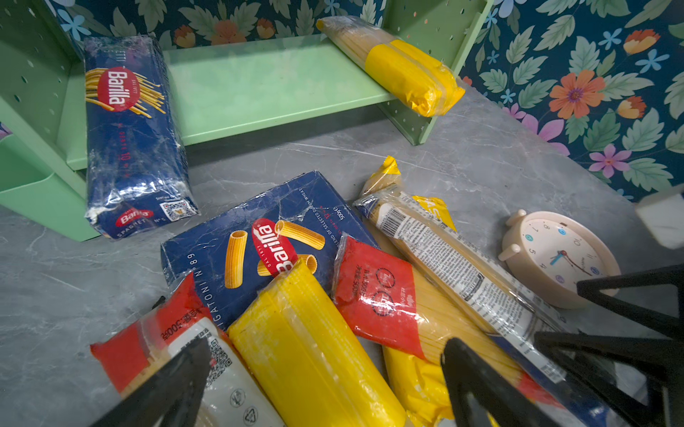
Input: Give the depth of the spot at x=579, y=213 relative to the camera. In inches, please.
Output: 16.1 in.
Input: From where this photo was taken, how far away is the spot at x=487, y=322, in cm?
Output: 22.2 cm.
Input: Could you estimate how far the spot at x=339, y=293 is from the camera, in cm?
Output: 22.7 cm.
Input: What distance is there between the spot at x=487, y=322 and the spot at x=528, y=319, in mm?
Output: 35 mm.
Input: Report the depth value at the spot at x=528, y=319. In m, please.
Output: 0.217 m.
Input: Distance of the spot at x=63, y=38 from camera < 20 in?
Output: Yep.
